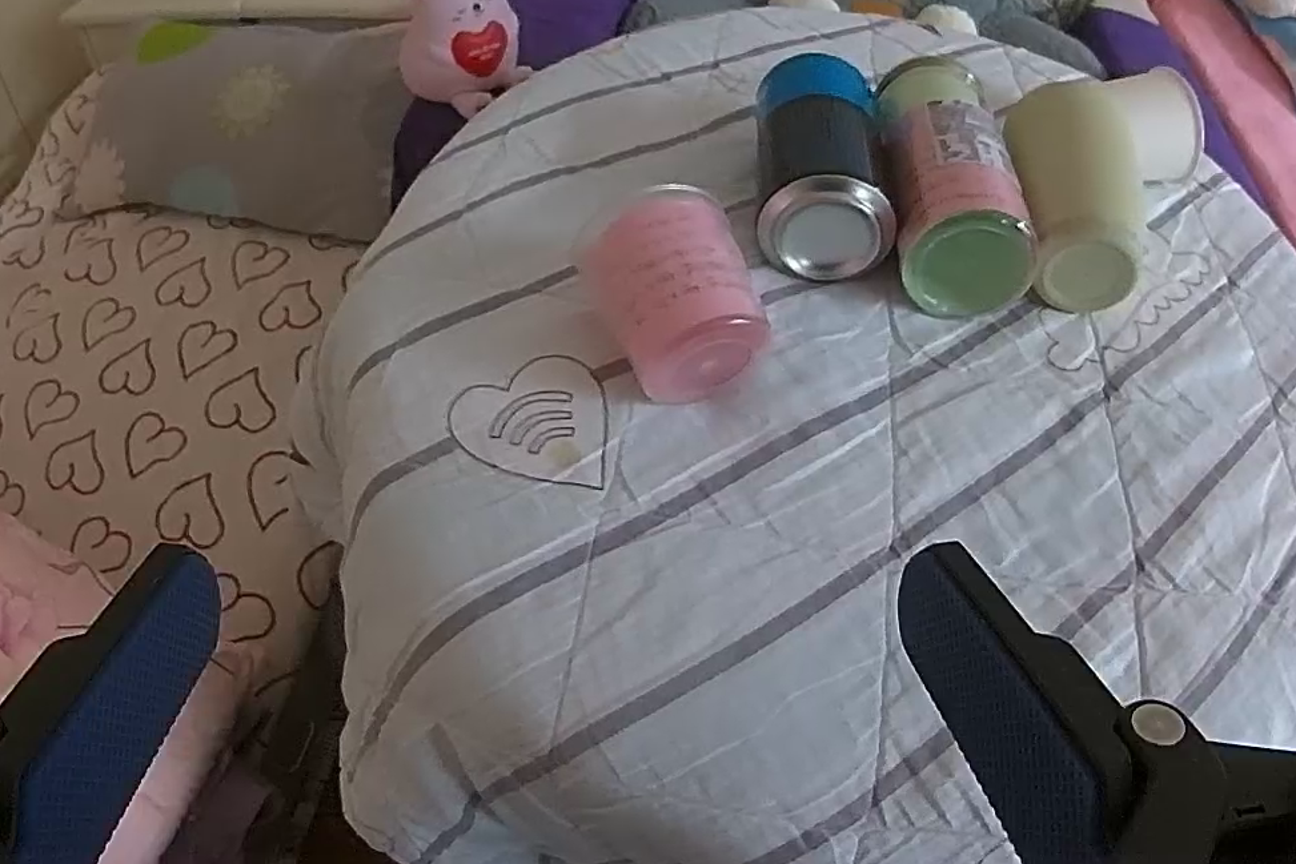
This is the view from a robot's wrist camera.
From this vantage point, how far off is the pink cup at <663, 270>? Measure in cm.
31.0
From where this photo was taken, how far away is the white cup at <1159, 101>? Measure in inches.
14.6
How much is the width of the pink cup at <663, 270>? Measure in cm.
5.9
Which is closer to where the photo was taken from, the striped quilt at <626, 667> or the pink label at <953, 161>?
striped quilt
